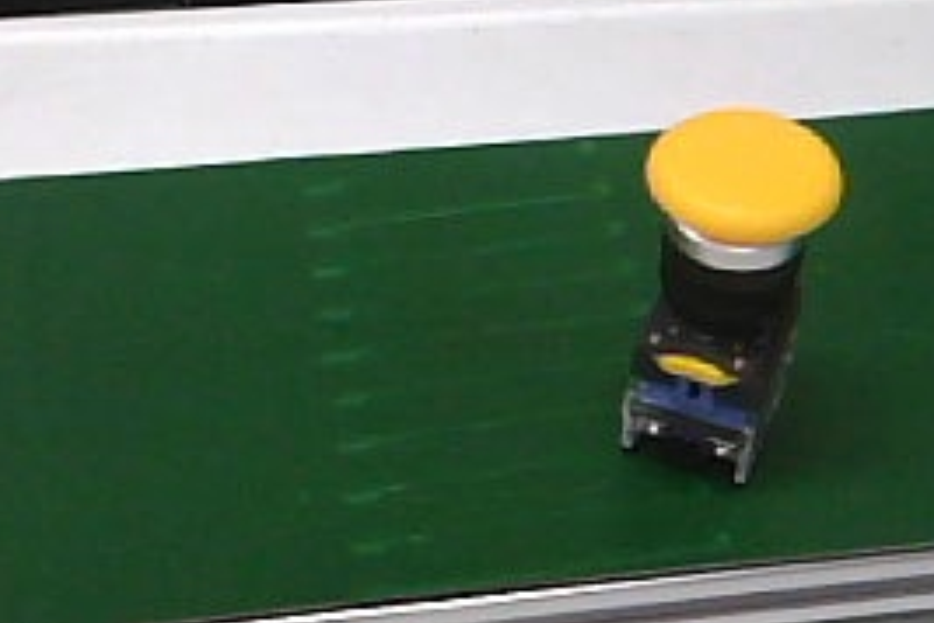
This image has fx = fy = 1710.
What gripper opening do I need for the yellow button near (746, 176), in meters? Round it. 0.04 m
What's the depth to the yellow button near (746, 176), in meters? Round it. 0.33 m
